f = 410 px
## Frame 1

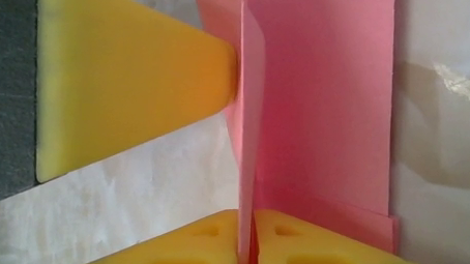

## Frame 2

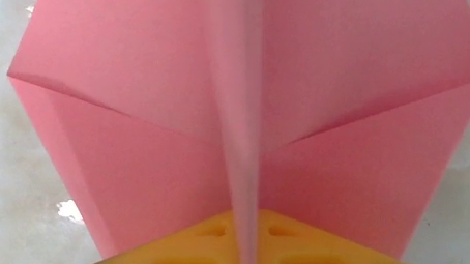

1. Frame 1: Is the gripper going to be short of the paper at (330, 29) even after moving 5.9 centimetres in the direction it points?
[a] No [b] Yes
a
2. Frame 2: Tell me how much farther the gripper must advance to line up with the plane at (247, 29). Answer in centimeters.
1.5 centimetres
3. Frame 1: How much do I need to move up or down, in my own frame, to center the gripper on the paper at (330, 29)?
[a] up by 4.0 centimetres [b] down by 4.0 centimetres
a
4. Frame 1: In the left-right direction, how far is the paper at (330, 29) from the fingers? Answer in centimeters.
right by 1.9 centimetres
